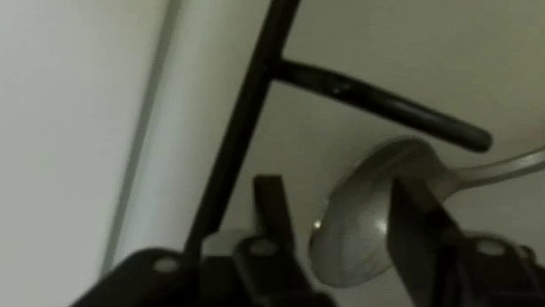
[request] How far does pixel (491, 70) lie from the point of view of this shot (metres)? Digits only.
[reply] 0.221
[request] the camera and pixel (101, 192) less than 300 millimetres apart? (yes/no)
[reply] yes
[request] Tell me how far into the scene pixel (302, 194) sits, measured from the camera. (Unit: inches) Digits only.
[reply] 7.9
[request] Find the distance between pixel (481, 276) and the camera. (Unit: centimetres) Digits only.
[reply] 12.0
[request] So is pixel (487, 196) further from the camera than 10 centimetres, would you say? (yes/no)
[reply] yes
